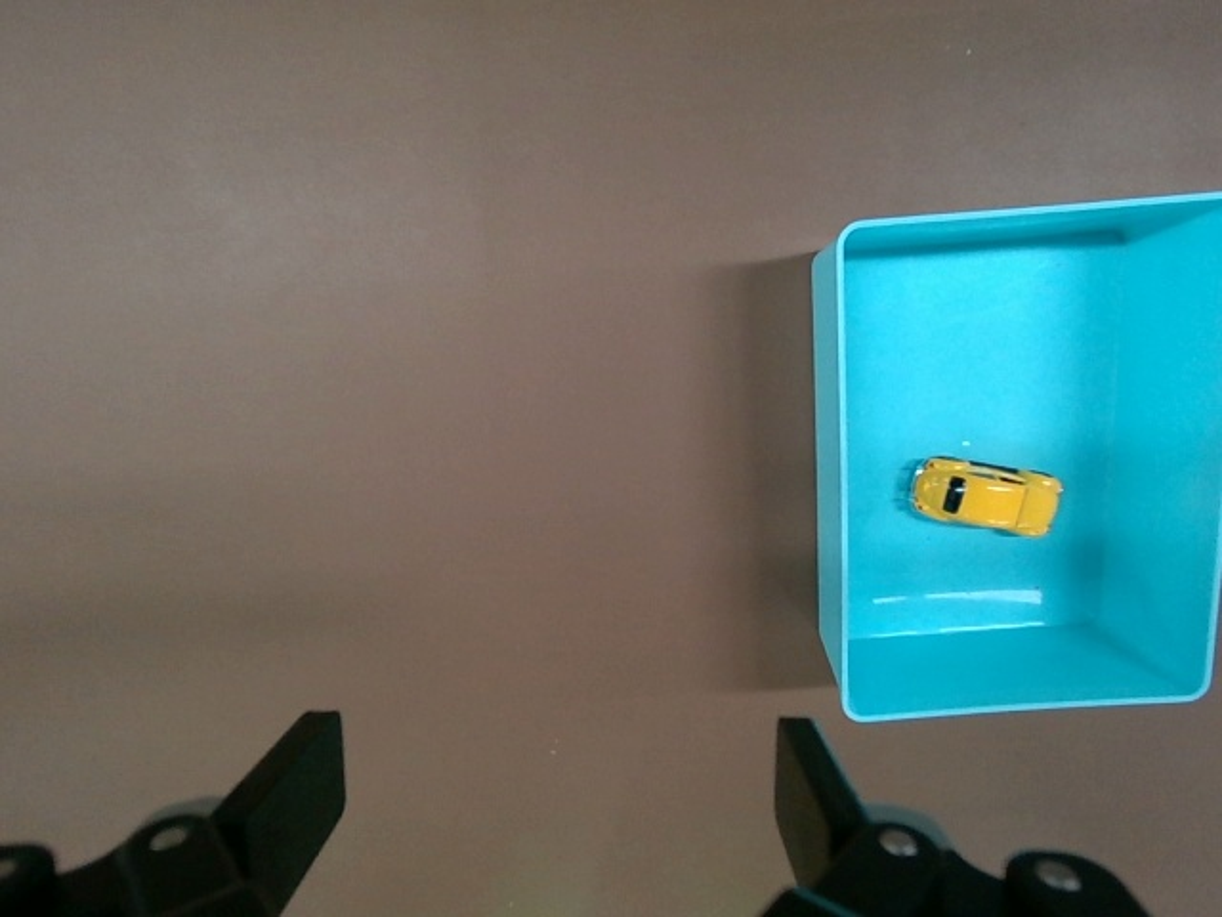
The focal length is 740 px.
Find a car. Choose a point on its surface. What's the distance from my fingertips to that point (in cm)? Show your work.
Where the fingertips would meet: pixel (567, 730), depth ≈ 16.4 cm
Car: pixel (961, 491), depth ≈ 52.8 cm
Ahead = object depth - fingertip depth = 52.8 - 16.4 = 36.4 cm
Right of the fingertips ≈ 25.9 cm
Down from the fingertips ≈ -3.8 cm
Straight-line distance = √(ahead² + right² + down²) = √(36.4² + 25.9² + (-3.8)²) = 44.8 cm
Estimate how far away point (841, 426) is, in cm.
46.2
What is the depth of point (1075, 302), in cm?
53.1
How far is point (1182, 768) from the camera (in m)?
0.61
